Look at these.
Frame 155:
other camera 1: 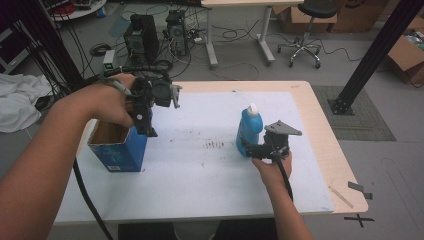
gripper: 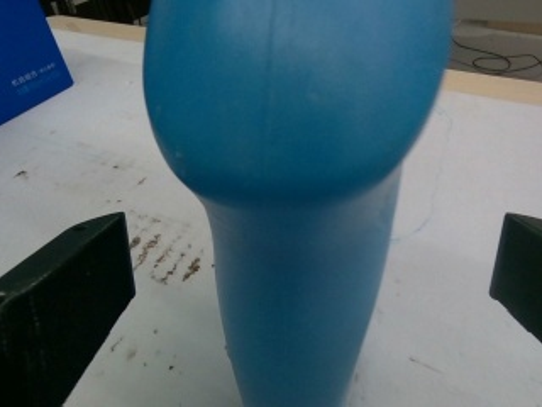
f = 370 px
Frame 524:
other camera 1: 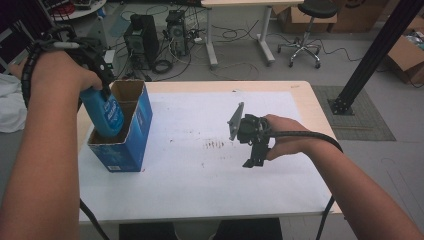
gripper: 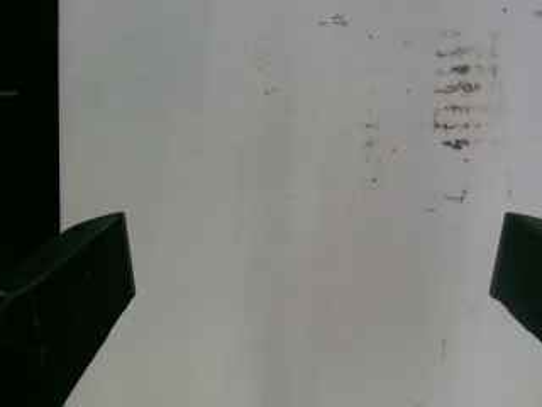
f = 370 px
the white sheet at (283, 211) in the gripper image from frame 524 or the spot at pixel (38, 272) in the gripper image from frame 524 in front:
spot at pixel (38, 272) in the gripper image from frame 524
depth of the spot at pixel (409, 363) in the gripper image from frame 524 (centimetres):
23.1
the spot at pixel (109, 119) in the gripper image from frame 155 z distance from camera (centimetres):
34.0
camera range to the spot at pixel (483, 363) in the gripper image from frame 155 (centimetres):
16.4
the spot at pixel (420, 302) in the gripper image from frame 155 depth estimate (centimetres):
18.7
